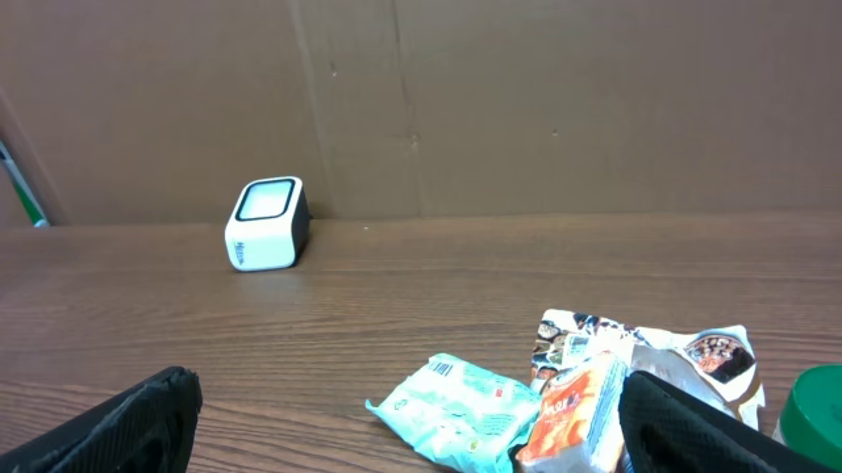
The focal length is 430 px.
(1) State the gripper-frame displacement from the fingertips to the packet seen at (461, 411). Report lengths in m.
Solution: To bring the fingertips to the packet seen at (461, 411), the gripper must move 0.029 m right, 0.158 m down and 0.141 m forward.
